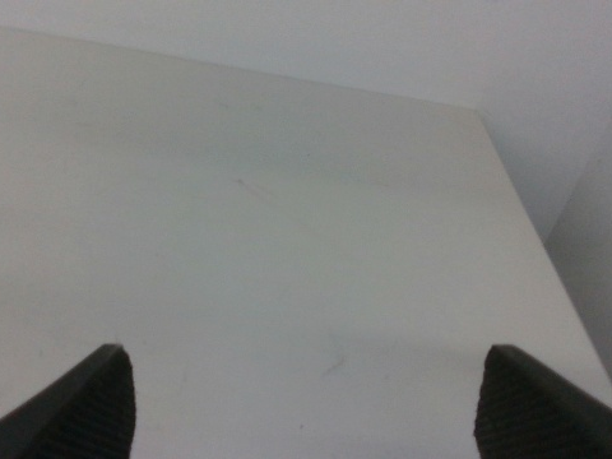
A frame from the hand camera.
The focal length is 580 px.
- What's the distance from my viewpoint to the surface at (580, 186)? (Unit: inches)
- 26.8 in
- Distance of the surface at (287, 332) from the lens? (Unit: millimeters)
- 331 mm
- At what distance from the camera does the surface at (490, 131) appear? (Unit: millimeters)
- 676 mm
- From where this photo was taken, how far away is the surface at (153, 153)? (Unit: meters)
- 0.460 m
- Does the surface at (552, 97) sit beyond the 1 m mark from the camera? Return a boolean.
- false
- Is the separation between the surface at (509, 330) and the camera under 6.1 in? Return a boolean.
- false
